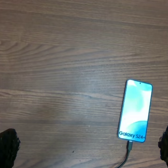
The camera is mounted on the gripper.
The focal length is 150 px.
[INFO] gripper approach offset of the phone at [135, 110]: 25.9 centimetres
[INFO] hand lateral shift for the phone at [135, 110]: 11.3 centimetres right
